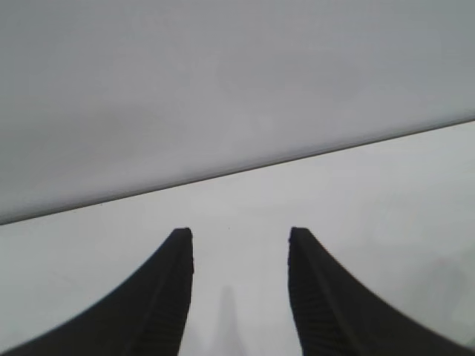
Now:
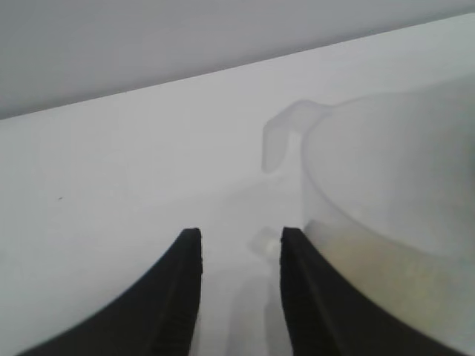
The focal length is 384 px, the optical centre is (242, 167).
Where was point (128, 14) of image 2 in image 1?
[106, 135]
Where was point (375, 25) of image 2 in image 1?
[393, 123]
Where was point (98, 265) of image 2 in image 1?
out of view
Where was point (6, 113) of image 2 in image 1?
out of view
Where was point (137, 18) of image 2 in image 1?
[117, 137]
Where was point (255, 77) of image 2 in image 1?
[244, 201]
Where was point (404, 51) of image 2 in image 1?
[412, 184]
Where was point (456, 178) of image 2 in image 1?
out of view
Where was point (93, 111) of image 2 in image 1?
[62, 238]
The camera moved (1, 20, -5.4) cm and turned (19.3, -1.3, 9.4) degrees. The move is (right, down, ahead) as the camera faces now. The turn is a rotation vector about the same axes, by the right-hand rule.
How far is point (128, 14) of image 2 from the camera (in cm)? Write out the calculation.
Match in image 1: (106, 135)
Lens distortion: small
With the camera's turn undone = (106, 135) rotated by (-19.3, 1.3, -9.4) degrees = (118, 289)
Shift in y = 289 - 14 = 275 px
Pixels from centre = 289 - 167 = 122 px
Depth = (focal length * move down - pixels from centre * move ahead) / shift = (384 * 20 - 122 * (-5.4)) / 275 = (7680 - (-658.8)) / 275 = 8338.8 / 275 = 30.3 cm
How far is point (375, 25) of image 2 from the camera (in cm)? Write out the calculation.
Match in image 1: (393, 123)
Lens distortion: small
With the camera's turn undone = (393, 123) rotated by (-19.3, 1.3, -9.4) degrees = (406, 228)
Shift in y = 228 - 25 = 203 px
Pixels from centre = 228 - 167 = 61 px
Depth = (focal length * move down - pixels from centre * move ahead) / shift = (384 * 20 - 61 * (-5.4)) / 203 = (7680 - (-329.4)) / 203 = 8009.4 / 203 = 39.5 cm
